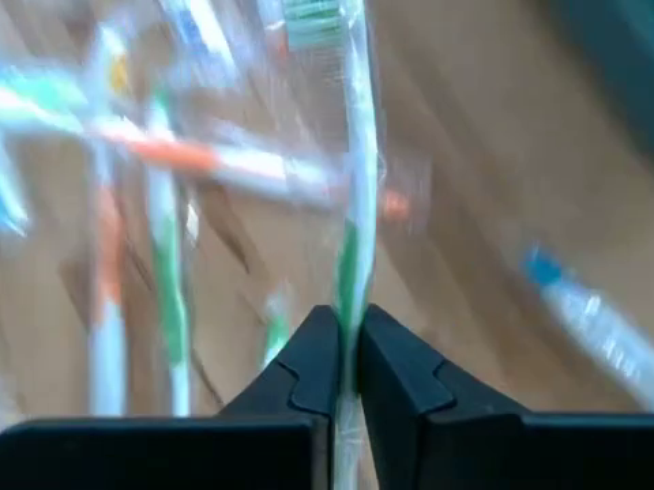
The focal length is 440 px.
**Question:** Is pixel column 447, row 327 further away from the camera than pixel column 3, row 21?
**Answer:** no

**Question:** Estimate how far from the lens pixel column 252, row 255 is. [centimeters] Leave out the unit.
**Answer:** 17.4

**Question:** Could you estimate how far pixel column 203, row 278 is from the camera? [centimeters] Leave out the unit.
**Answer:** 17.7

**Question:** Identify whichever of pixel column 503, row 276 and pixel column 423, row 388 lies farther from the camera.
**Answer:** pixel column 503, row 276

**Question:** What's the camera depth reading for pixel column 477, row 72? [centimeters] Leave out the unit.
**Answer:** 16.3

